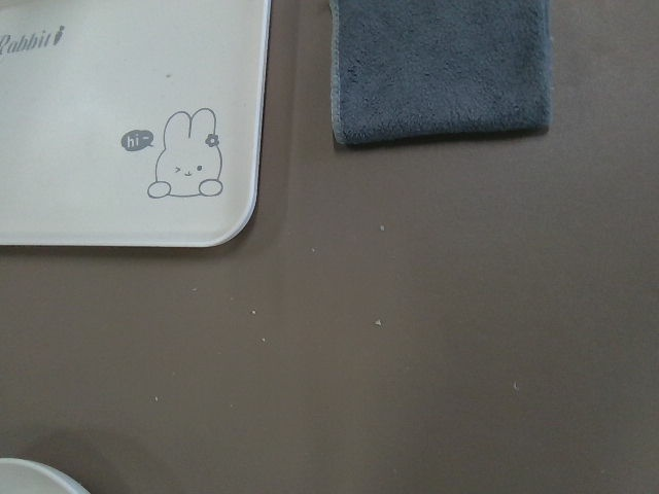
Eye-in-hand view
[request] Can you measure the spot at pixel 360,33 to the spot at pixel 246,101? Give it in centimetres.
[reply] 8.9 centimetres.
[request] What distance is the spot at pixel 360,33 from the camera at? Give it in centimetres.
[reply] 30.0 centimetres.
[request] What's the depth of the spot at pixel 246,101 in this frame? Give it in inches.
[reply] 12.9 inches.
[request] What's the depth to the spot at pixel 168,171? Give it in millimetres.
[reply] 339 millimetres.
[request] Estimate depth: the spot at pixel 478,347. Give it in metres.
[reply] 0.258 metres.
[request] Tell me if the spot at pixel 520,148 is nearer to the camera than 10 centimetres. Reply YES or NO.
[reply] NO.
